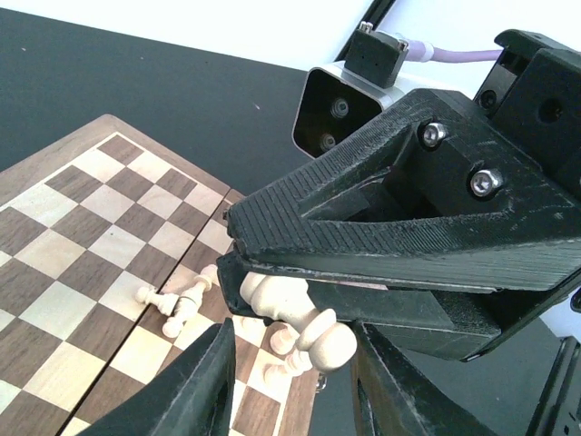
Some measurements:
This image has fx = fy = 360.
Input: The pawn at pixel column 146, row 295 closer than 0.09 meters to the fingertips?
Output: no
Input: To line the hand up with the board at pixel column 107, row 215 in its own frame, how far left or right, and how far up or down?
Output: 0.150 meters left, 0.047 meters down
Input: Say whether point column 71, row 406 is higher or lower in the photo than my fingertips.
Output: lower
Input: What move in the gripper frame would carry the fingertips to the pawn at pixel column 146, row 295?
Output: 0.105 meters left, 0.085 meters down, 0.129 meters forward
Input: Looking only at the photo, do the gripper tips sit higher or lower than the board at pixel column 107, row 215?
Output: lower
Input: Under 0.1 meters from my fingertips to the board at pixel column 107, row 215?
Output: no
